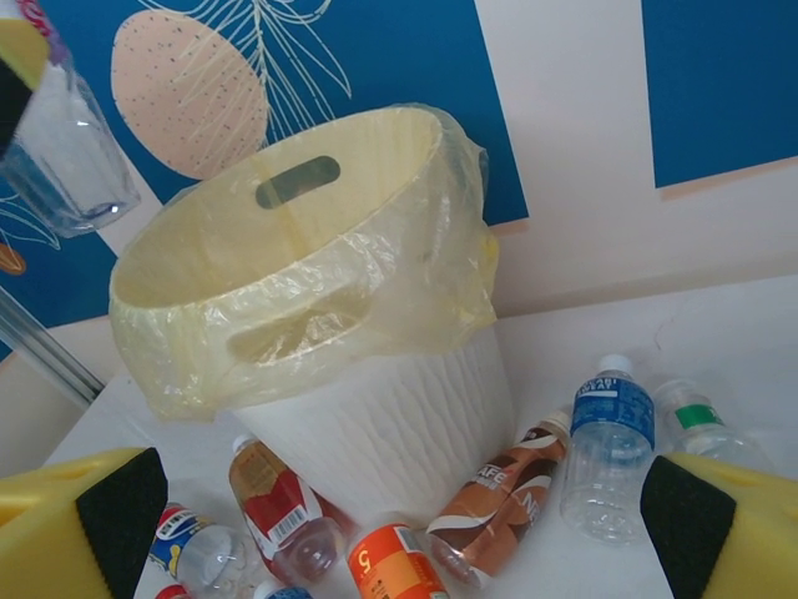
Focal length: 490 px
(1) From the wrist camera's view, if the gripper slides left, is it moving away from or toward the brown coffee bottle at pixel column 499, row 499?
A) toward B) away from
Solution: B) away from
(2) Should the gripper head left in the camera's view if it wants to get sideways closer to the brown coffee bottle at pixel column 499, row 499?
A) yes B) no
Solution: B) no
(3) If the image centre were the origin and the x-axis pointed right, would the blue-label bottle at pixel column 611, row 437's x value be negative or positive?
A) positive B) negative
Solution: A) positive
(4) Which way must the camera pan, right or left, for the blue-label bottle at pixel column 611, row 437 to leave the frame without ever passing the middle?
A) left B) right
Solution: A) left
